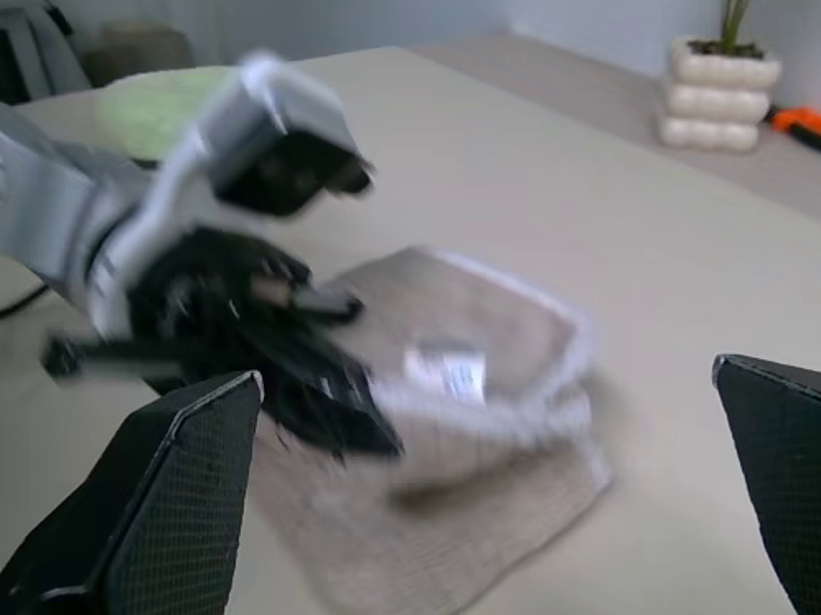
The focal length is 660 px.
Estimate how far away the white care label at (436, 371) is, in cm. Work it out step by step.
Actual size: about 3.7 cm
Endpoints: (406, 371), (485, 371)
Size in pixels = 485 - 406 = 79 px
Depth = focal length * actual size / size in pixels = 660 * 3.7 / 79 = 30.9 cm
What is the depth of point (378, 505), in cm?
25.9
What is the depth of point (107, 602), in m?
0.056
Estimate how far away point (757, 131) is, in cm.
58.5
